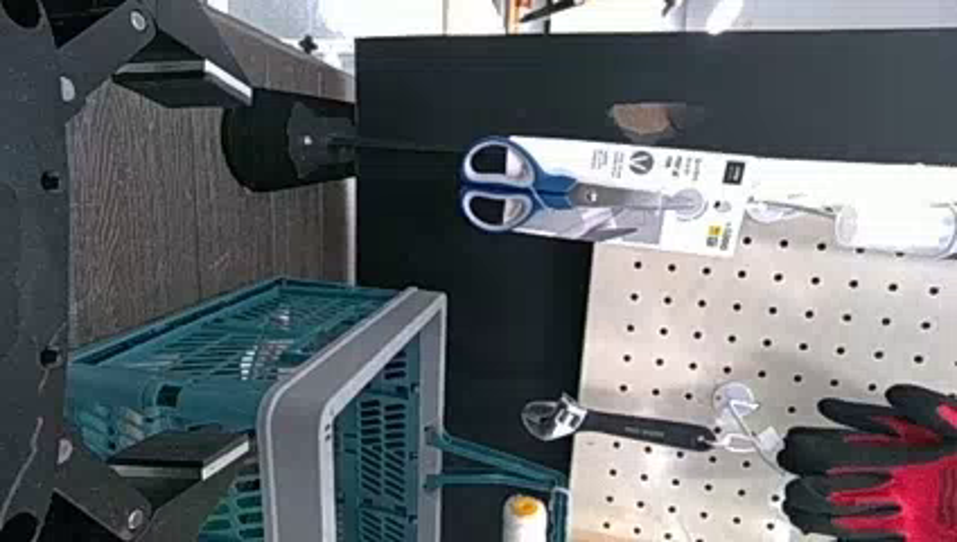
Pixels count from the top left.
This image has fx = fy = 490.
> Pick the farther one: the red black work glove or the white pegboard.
white pegboard
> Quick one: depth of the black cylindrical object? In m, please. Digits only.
0.411
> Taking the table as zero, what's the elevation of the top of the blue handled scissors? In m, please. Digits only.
0.304
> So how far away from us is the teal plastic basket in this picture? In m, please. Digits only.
0.266
